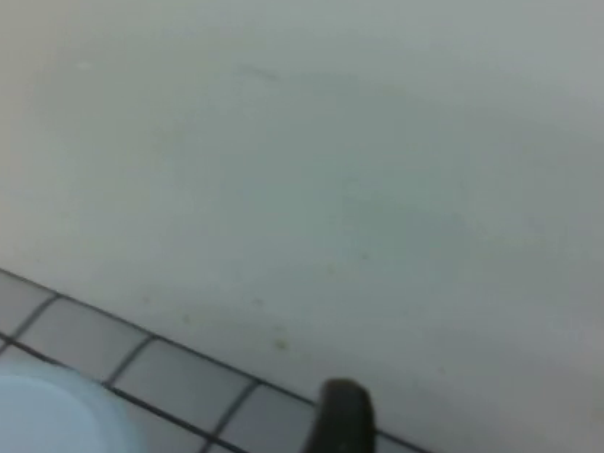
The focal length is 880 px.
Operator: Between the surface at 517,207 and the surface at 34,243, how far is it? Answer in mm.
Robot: 202 mm
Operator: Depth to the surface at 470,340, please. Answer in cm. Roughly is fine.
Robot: 25 cm
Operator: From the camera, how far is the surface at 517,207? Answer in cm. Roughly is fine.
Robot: 21 cm
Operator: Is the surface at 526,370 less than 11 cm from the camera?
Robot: no
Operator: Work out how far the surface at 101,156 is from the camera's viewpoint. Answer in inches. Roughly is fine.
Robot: 11 in
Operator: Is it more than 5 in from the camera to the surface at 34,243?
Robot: yes
